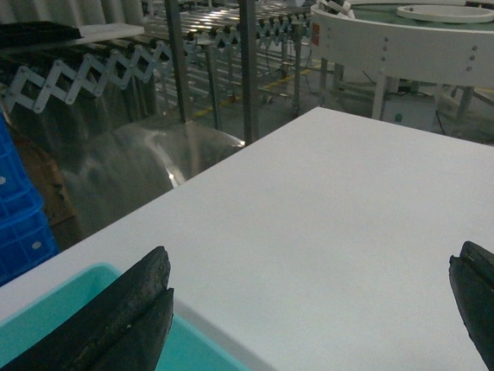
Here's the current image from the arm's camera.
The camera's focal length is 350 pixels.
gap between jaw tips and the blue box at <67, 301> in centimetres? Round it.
28 cm.
